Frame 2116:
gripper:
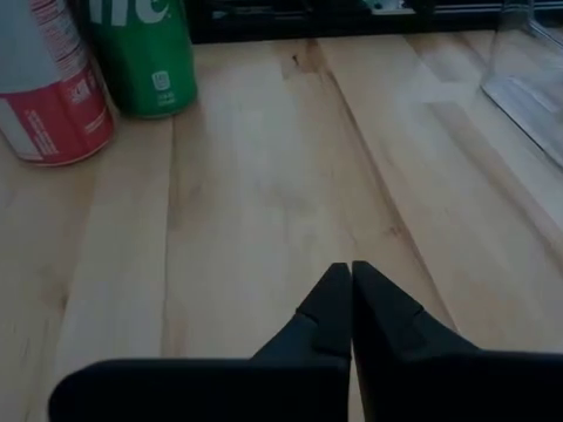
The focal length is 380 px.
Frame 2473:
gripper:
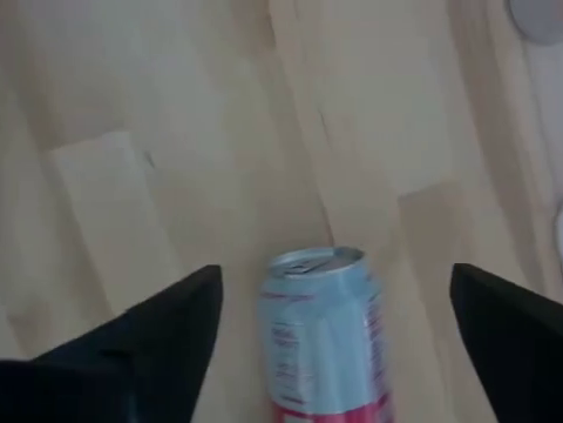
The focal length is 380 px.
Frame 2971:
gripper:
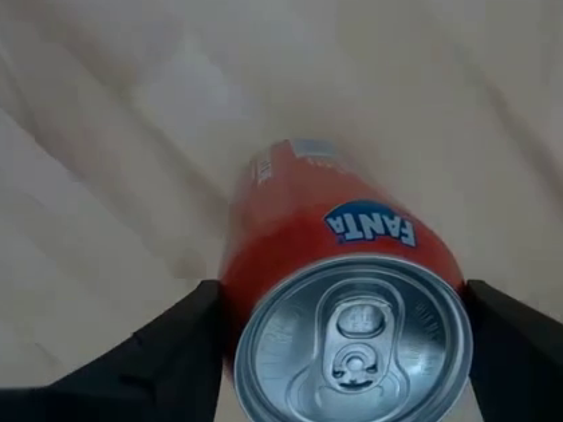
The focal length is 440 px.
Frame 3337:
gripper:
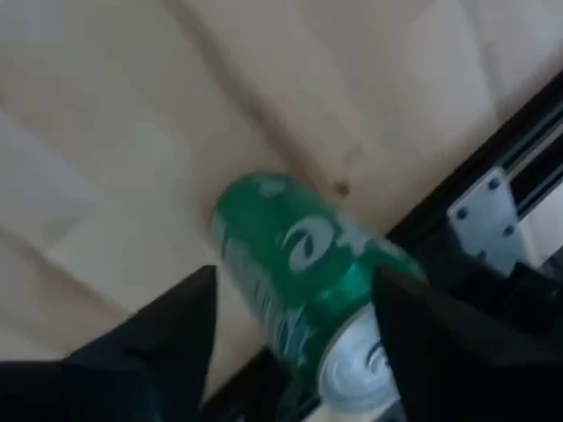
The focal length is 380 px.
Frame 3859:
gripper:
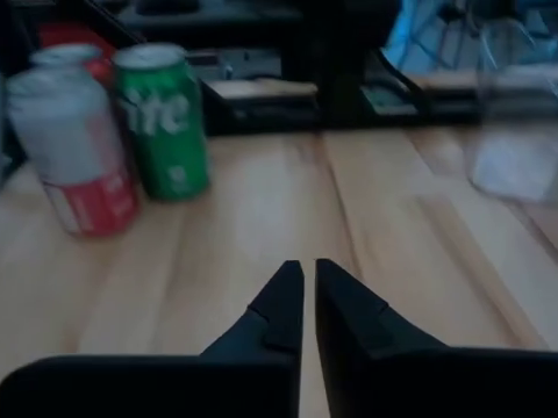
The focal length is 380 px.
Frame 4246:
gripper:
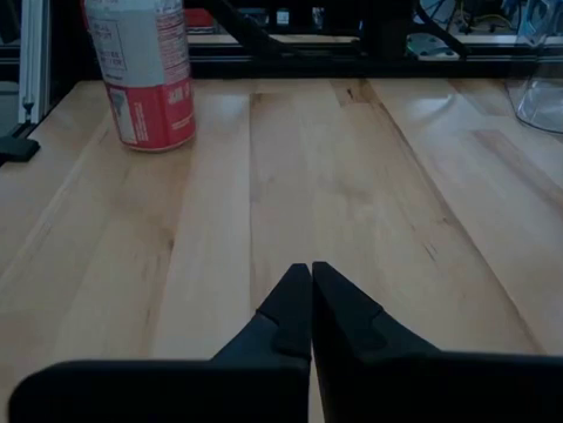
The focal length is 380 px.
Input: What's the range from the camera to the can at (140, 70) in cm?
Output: 26.1
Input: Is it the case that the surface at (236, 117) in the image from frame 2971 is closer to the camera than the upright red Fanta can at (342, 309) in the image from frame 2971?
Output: No.
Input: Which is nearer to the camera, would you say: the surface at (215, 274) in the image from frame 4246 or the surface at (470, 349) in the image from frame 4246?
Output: surface at (470, 349) in the image from frame 4246
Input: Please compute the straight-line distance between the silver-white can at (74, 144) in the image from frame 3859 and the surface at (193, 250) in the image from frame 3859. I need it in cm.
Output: 11.3
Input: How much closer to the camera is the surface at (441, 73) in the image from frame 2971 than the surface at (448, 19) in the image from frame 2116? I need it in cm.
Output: 19.0
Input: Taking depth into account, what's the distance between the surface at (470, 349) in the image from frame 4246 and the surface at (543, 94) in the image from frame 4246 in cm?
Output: 32.2
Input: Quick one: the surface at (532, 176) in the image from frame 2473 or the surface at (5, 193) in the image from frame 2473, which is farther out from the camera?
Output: surface at (532, 176) in the image from frame 2473
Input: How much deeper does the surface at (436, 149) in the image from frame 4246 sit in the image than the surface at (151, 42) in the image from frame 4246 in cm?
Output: 7.7
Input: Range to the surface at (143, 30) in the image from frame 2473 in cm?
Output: 20.4
